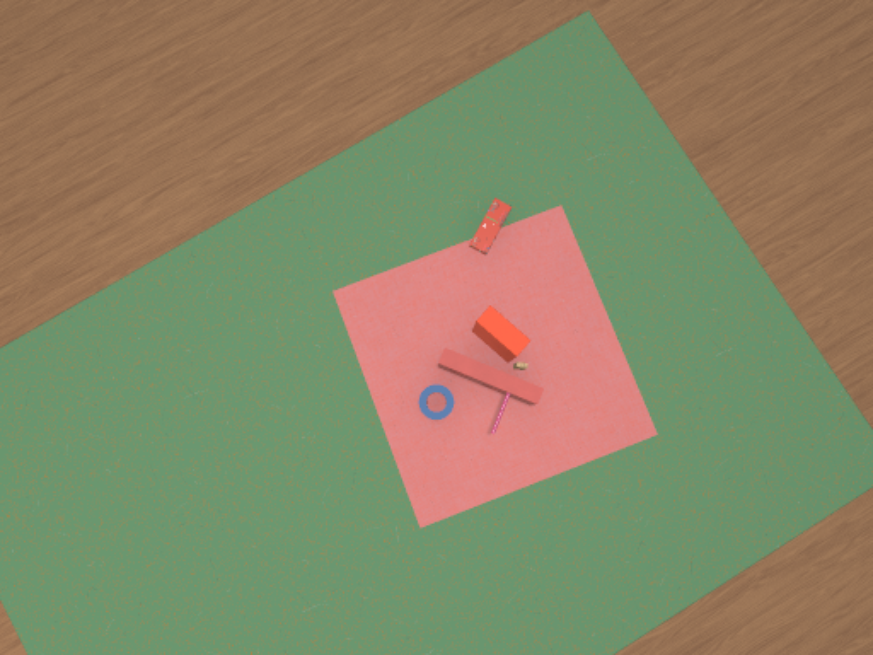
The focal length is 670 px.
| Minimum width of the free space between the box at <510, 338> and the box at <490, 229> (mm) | 104 |
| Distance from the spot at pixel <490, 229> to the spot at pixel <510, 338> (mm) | 225 |
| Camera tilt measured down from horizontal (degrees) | 83 |
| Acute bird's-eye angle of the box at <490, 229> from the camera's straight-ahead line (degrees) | 30 |
